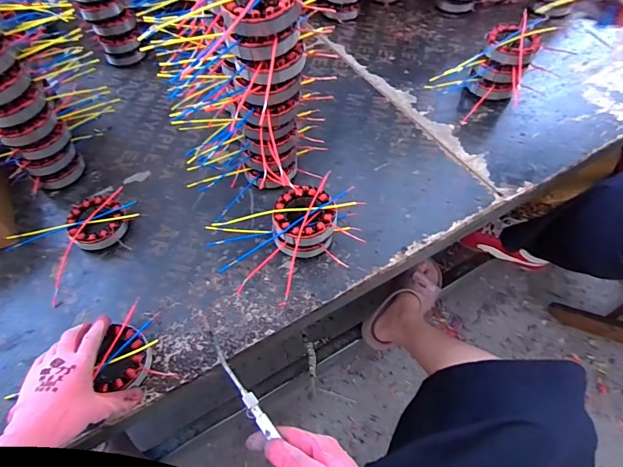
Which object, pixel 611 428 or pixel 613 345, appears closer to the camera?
pixel 611 428

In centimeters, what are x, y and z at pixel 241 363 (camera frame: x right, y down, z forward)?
(-18.6, 34.3, 99.7)

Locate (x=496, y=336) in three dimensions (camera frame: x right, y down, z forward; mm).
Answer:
(481, 272, 1059)

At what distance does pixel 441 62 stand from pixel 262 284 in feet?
1.969

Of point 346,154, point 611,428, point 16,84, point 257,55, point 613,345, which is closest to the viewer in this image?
point 257,55

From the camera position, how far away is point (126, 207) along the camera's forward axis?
0.579 m

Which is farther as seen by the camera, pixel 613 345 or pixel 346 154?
pixel 613 345

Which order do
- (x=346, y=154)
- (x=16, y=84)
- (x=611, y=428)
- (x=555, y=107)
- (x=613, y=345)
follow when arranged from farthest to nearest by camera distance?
(x=613, y=345) > (x=611, y=428) > (x=555, y=107) > (x=346, y=154) > (x=16, y=84)

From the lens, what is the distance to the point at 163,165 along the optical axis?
0.663m

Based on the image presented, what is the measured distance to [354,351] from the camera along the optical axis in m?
1.035

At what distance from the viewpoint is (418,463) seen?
51.1cm

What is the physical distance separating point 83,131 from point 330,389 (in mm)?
813

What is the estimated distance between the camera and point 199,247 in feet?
1.878

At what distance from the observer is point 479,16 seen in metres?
0.913

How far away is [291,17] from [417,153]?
1.107 feet

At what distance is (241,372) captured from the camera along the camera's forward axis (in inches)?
39.22

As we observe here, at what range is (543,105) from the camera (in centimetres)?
73.9

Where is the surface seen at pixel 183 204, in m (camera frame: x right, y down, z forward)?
(-0.212, -0.048, 0.609)

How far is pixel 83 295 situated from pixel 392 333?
0.593 metres

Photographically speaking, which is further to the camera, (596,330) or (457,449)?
(596,330)

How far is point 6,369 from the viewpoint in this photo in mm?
461

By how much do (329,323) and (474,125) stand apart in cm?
61.7

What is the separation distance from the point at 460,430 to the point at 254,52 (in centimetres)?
52.6
